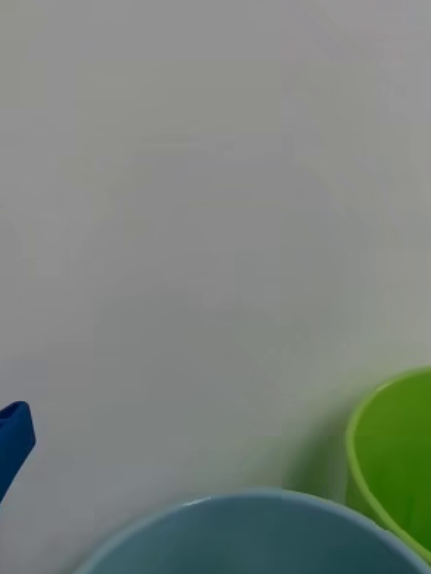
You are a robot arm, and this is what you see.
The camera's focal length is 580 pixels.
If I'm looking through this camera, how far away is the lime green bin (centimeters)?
~37.3 centimeters

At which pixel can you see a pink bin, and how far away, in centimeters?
not in this picture

